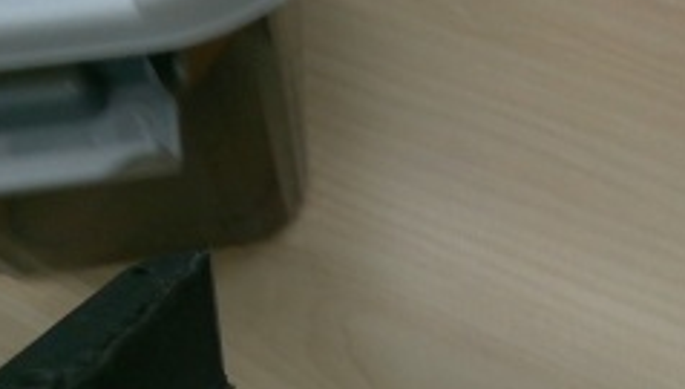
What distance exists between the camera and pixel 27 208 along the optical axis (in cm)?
19.9

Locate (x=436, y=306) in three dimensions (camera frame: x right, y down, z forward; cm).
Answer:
(3.4, 4.1, 22.3)

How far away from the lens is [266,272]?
238mm

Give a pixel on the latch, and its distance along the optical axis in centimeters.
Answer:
(4, 128), 15.4 centimeters

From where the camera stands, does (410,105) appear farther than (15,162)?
Yes

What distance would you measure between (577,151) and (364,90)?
9.7 cm

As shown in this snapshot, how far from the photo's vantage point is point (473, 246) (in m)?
0.236

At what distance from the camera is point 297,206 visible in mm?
248

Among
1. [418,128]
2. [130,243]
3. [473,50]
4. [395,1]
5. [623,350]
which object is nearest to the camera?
[623,350]

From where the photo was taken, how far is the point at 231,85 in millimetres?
170

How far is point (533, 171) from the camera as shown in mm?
252

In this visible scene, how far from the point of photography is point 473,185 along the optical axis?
0.824 feet

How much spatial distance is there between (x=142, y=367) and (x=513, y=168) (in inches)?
8.10

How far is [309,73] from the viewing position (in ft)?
0.958

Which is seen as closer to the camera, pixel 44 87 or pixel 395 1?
pixel 44 87

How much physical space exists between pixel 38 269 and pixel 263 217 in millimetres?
83

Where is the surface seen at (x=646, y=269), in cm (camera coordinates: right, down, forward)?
(11.6, 2.8, 22.3)

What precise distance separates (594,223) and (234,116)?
14.4cm
